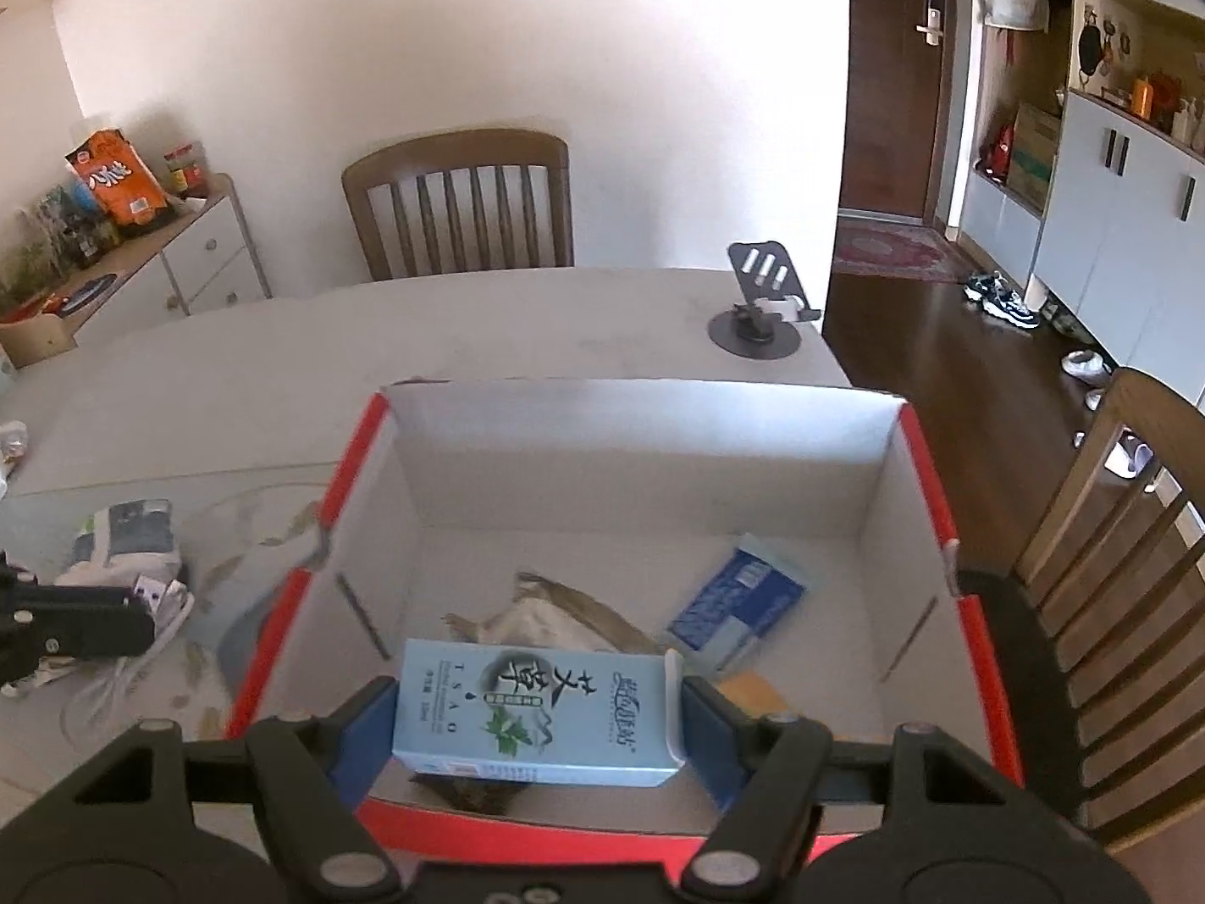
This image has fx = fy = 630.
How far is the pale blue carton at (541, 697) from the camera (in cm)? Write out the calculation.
True size ≈ 3.0 cm
Edge pixels: (537, 784), (544, 648)
Apparent size = √((544 - 537)² + (784 - 648)²) = 136 px
Distance from the camera = focal length · true size / apparent size = 630 · 3.0 / 136 = 13.9 cm
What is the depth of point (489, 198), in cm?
114.9
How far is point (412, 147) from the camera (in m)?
1.039
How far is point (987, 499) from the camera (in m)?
1.337
